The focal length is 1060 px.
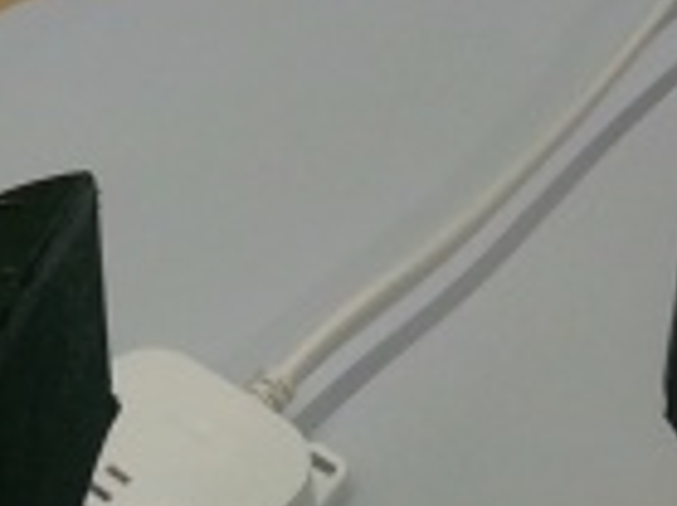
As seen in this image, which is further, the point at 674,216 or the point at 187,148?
the point at 187,148

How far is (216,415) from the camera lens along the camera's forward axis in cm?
27.9

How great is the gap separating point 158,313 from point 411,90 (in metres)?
0.15

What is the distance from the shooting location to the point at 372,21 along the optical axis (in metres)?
0.48

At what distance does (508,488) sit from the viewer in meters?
0.30

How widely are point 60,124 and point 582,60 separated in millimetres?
218

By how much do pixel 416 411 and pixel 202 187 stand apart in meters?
0.13

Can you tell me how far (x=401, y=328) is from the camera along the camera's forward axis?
34.4cm

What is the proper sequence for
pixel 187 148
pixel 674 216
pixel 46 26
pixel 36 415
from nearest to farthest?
pixel 36 415 → pixel 674 216 → pixel 187 148 → pixel 46 26

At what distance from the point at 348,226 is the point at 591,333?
93 mm

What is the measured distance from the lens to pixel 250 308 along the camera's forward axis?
13.76 inches

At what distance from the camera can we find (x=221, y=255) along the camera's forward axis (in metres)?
0.37

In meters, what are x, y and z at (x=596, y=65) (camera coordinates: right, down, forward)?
(0.108, -0.078, 0.451)

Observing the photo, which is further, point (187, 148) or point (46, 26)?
point (46, 26)

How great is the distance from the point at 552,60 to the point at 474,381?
0.597 ft

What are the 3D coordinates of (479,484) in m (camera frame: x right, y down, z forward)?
(0.040, 0.066, 0.300)

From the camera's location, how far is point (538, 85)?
0.44 meters

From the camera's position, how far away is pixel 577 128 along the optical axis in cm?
41.8

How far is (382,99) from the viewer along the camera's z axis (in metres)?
0.43

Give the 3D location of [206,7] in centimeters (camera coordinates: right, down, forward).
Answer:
(-6.0, -11.1, 48.5)

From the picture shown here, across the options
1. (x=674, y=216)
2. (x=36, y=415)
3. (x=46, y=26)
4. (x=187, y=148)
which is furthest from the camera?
(x=46, y=26)

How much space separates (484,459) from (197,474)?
8.8 cm
